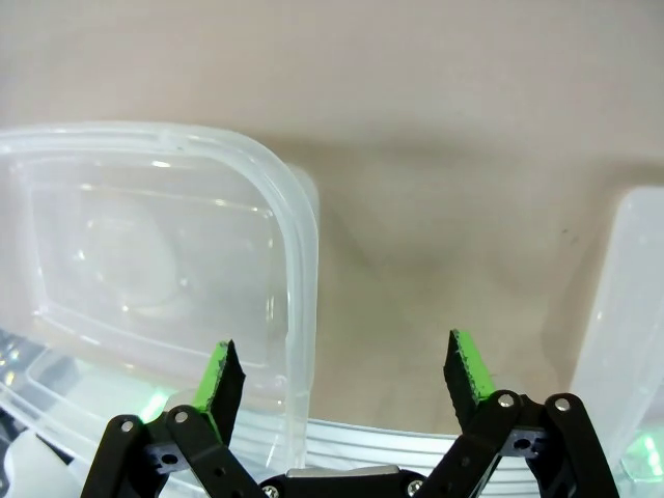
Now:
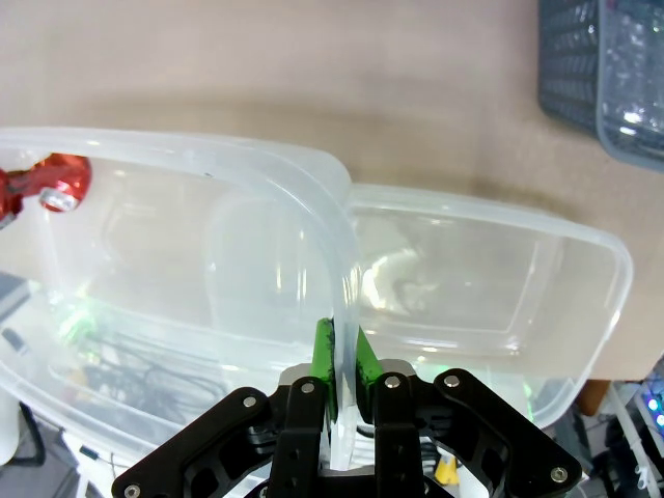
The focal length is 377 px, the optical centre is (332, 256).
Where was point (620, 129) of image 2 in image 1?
out of view
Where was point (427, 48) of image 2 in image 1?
out of view
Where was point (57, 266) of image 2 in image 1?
[143, 345]
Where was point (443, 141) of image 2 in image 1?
out of view
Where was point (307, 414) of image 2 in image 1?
on the gripper
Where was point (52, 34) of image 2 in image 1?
out of view
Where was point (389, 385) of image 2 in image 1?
on the gripper
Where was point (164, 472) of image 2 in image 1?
on the gripper
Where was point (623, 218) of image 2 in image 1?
out of view
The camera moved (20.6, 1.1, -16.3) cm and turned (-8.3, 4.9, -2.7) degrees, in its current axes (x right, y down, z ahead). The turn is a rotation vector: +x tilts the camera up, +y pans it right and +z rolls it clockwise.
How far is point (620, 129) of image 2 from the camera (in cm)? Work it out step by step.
Same point in image 1: out of view, so can't triangulate
Depth ≈ 16.6 cm
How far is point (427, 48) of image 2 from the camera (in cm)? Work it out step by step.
Same point in image 1: out of view, so can't triangulate
Depth ≈ 26.6 cm
